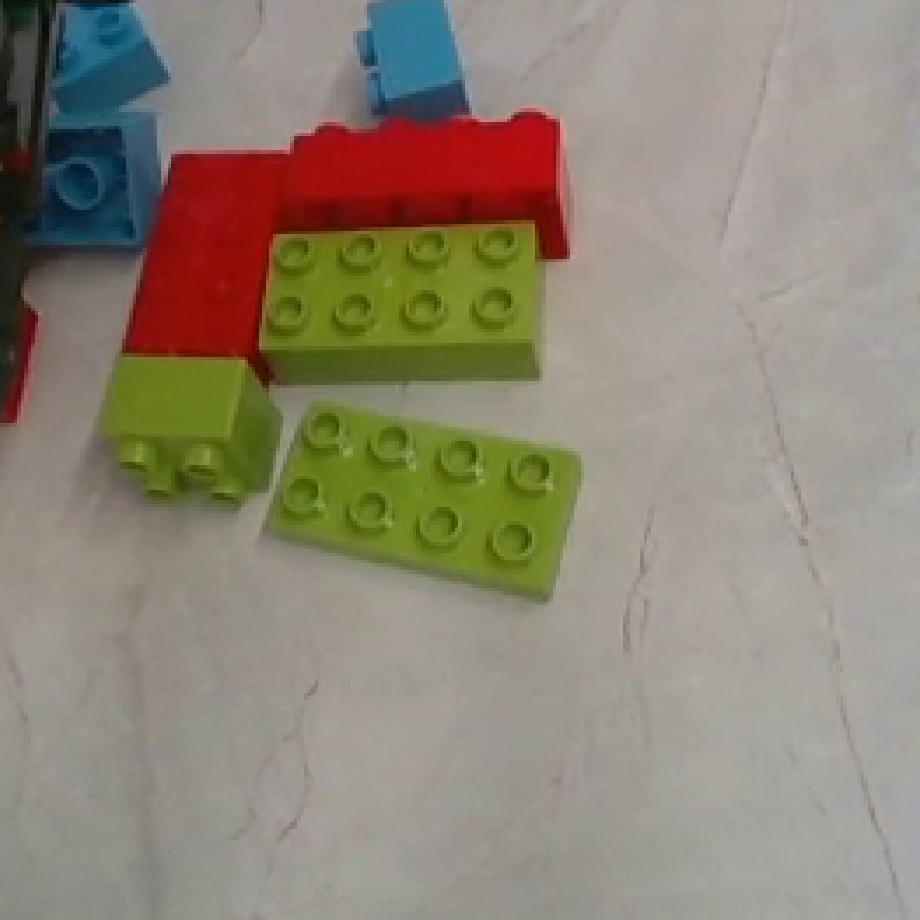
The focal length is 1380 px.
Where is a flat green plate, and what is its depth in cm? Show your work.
Position in the image: (428, 498)
Edge pixels: (289, 460), (564, 528)
Apparent span = √((564 - 289)² + (528 - 460)²) = 283 px
Real span ≈ 6.3 cm
Depth = focal length × real span / apparent span = 1380 × 6.3 / 283 = 30.7 cm
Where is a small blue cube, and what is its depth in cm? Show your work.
Position in the image: (414, 50)
Edge pixels: (363, 66), (456, 49)
Apparent span = √((456 - 363)² + (66 - 49)²) = 95 px
Real span ≈ 2.3 cm
Depth = focal length × real span / apparent span = 1380 × 2.3 / 95 = 33.4 cm
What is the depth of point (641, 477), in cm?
29.9
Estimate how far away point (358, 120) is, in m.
0.37
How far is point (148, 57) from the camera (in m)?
0.38
